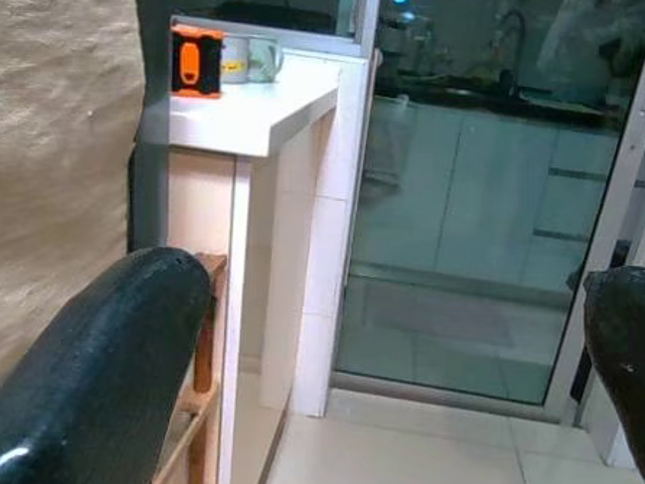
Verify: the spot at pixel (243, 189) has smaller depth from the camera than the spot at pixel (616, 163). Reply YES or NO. YES
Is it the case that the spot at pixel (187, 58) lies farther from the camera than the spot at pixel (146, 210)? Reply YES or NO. YES
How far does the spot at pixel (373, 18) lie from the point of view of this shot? That's 107 cm.
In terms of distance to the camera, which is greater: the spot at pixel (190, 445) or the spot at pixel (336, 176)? The spot at pixel (336, 176) sits farther back.
